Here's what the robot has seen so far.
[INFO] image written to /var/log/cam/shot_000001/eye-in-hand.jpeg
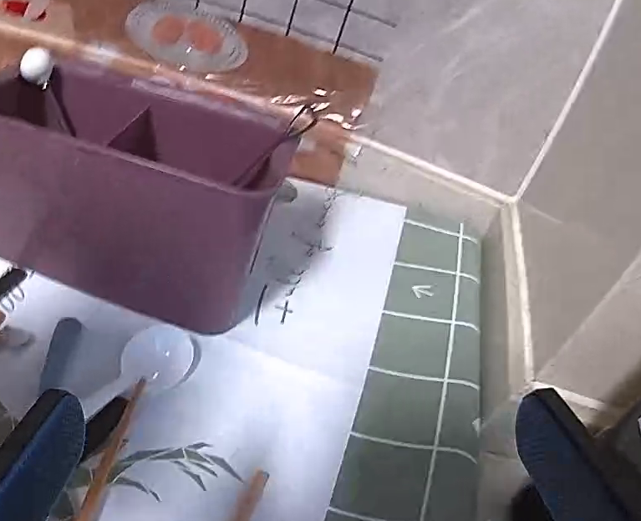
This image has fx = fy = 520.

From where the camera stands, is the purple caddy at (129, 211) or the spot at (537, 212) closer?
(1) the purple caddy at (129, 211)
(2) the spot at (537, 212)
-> 1
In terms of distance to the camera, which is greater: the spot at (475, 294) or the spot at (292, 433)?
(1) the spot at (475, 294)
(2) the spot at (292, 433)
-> 1
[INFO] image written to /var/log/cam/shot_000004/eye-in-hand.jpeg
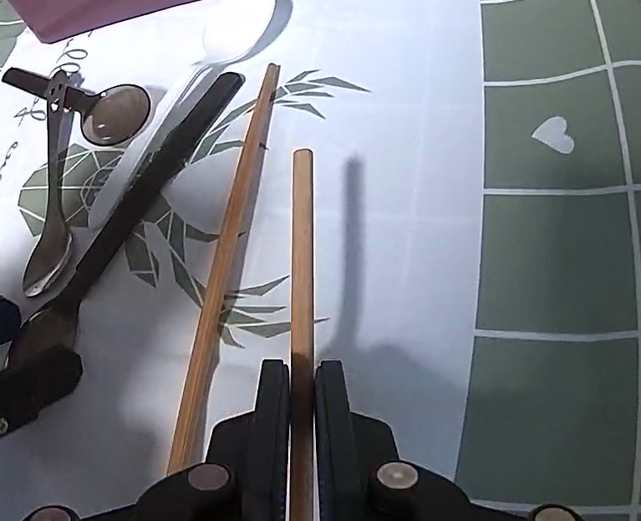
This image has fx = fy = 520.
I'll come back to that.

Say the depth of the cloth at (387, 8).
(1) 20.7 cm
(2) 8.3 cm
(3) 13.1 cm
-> 1
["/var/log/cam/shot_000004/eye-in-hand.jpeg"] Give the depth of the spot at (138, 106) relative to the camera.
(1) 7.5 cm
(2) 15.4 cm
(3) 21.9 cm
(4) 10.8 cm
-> 3
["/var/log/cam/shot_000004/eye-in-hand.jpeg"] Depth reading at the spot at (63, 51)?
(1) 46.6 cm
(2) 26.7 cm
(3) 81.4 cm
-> 2
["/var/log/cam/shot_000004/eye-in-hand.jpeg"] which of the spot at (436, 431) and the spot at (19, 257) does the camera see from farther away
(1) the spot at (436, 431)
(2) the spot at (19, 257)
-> 2
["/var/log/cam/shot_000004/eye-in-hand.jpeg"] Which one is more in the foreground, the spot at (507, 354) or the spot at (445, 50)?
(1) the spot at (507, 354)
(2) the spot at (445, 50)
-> 1
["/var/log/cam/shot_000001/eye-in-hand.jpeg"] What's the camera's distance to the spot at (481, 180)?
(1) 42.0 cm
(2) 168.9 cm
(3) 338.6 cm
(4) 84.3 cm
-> 1
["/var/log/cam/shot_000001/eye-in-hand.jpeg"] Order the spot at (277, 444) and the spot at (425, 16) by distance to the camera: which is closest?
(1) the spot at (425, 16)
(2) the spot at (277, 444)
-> 2
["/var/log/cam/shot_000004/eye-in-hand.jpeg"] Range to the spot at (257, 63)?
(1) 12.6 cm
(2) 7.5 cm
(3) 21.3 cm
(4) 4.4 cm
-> 3
